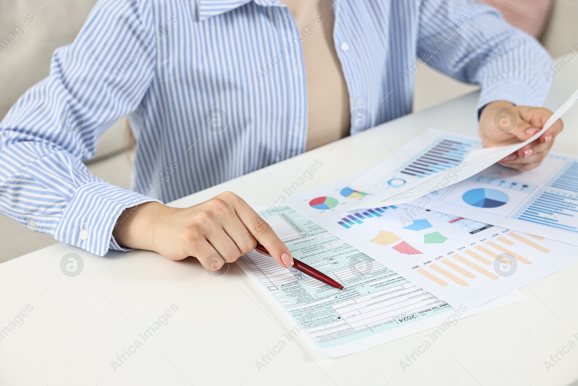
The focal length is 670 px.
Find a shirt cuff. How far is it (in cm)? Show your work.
Position in the image: (96, 216)
Edges: (62, 241), (130, 190)
Size in the image = sqrt((130 - 62)**2 + (241 - 190)**2) = 85 px
Physical size ~ 9.5 cm
Depth = focal length * physical size / size in the image = 670 * 9.5 / 85 = 74.9 cm
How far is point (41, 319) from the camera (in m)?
0.64
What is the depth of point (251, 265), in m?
0.70
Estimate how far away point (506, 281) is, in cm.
64.1
